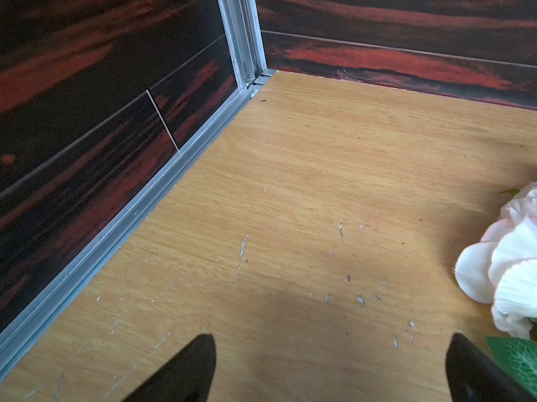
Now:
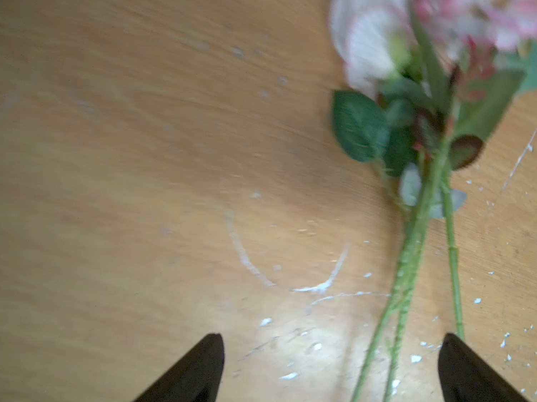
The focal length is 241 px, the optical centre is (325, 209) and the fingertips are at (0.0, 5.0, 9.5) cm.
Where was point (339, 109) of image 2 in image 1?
[512, 363]
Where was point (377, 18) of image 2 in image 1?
[531, 268]
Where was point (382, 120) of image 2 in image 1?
out of view
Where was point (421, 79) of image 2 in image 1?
out of view
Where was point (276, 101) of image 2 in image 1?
[410, 351]
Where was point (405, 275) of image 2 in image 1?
out of view
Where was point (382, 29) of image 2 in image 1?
out of view
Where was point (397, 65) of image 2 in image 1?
out of view
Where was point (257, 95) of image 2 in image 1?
[386, 345]
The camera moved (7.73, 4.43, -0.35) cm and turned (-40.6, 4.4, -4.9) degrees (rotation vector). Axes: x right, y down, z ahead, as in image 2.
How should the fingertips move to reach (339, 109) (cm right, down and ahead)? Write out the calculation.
In image 1: (512, 363)
Lens distortion: small
Corrected for the turn = (512, 363) rotated by (40.6, -4.4, 4.9) degrees = (453, 184)
Shift in x = 453 - 339 = 114 px
Pixels from centre = 453 - 325 = 128 px
Depth = (focal length * move right - pixels from centre * move ahead) / shift = (241 * 7.73 - 128 * (-0.35)) / 114 = (1862.93 - (-44.8)) / 114 = 1907.73 / 114 = 16.7 cm
Right of the camera: about 1.0 cm
Down from the camera: about -6.5 cm
From the fingertips = (right, down, depth) - fingertips = (1.0, -6.5, 16.7) - (0.0, 5.0, 9.5) = (1.0, -11.5, 7.2) cm
Would closing now pinch that exact spot? no
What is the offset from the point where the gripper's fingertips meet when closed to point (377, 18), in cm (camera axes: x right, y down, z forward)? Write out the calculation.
In image 1: (531, 268)
Lens distortion: small
Corrected for the turn = (531, 268) rotated by (40.6, -4.4, 4.9) degrees = (514, 107)
Shift in x = 514 - 377 = 137 px
Pixels from centre = 514 - 325 = 189 px
Depth = (focal length * move right - pixels from centre * move ahead) / shift = (241 * 7.73 - 189 * (-0.35)) / 137 = (1862.93 - (-66.15)) / 137 = 1929.08 / 137 = 14.1 cm
Right of the camera: about 3.1 cm
Down from the camera: about -10.6 cm
From the fingertips = (right, down, depth) - fingertips = (3.1, -10.6, 14.1) - (0.0, 5.0, 9.5) = (3.1, -15.6, 4.6) cm
Would closing now pinch that exact spot? no
